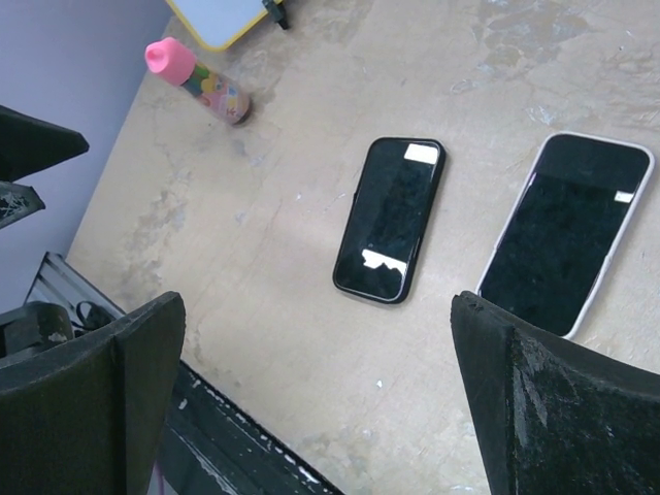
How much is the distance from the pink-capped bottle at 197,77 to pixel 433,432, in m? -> approx. 0.423 m
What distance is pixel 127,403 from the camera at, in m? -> approx. 0.103 m
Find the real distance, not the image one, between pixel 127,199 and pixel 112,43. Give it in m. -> approx. 0.254 m
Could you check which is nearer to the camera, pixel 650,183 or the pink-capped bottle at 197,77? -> pixel 650,183
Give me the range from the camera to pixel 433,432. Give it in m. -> approx. 0.349 m
